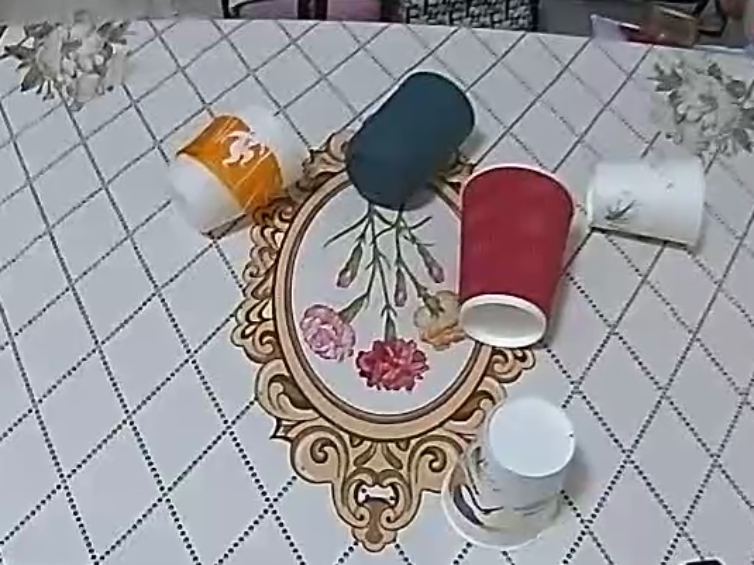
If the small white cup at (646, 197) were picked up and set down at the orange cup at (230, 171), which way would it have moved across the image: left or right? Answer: left
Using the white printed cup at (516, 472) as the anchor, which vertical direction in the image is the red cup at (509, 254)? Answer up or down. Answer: up
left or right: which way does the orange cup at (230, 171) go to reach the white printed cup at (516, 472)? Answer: right
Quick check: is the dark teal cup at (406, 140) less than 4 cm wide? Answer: nope
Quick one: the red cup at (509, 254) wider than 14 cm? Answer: nope
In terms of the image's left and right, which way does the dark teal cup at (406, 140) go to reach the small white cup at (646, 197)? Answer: right
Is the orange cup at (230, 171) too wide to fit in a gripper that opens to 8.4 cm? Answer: yep
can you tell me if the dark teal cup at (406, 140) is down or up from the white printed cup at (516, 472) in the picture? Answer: up
